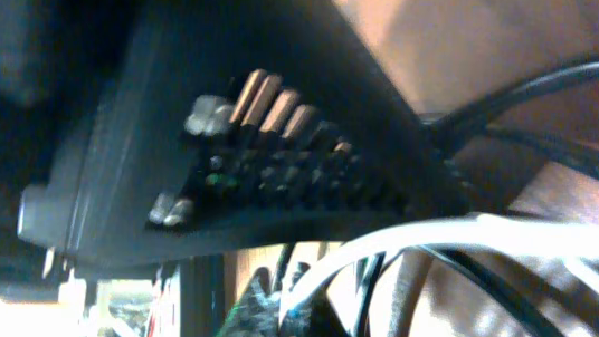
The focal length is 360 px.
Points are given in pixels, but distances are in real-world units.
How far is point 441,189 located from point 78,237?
0.07 meters

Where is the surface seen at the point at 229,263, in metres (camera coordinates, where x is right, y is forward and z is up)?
(-0.044, 0.225, -0.060)

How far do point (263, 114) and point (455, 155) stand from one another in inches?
2.50

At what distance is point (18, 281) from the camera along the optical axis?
189mm

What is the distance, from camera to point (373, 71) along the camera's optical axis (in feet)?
0.18

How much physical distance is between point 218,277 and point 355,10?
17.2 cm

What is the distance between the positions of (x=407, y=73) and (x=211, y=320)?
179 millimetres

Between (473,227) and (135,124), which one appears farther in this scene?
(473,227)

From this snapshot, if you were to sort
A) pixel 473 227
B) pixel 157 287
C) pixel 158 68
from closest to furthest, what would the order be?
pixel 158 68
pixel 473 227
pixel 157 287

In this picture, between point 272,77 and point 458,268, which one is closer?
point 272,77

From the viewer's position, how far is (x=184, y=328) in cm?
20.4

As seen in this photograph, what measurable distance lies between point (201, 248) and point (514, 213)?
2.65 inches

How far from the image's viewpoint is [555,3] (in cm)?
8.1

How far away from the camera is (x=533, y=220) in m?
0.08

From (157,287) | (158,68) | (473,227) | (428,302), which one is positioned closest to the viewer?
(158,68)

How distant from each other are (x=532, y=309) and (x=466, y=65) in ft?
0.20

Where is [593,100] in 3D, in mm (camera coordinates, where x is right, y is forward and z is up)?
(56, 73, 13)

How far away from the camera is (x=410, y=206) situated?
77 mm

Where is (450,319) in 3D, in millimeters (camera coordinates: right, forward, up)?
(37, 91, -37)

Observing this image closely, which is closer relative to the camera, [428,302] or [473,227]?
[473,227]

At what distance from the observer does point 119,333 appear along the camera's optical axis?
44.11 inches

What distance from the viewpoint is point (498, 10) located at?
0.301 feet

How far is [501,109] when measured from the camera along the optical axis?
8.7cm
